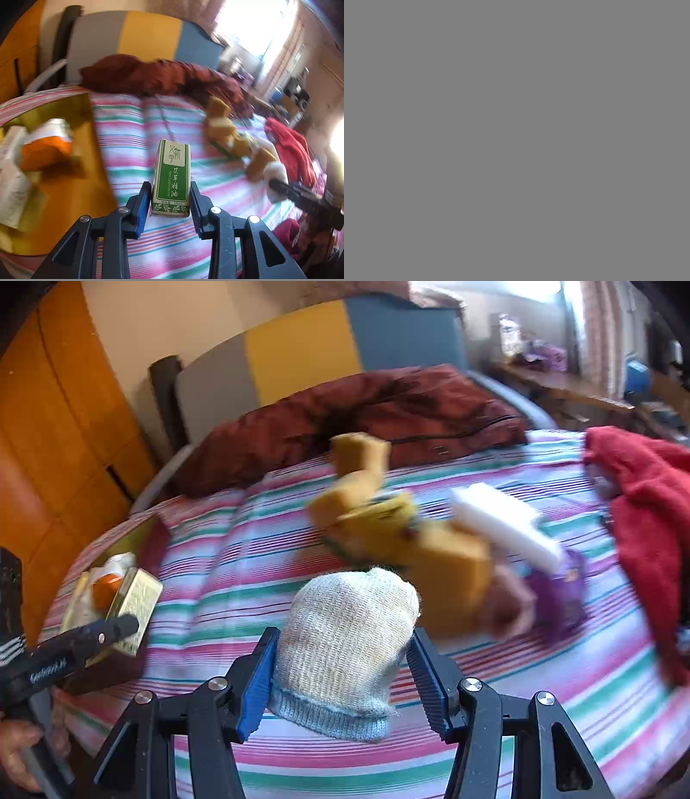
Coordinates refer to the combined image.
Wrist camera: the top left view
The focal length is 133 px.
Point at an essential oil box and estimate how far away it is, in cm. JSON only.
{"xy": [171, 178], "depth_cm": 10.8}
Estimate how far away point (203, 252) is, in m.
0.15
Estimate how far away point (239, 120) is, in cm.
46.0
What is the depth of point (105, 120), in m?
0.26
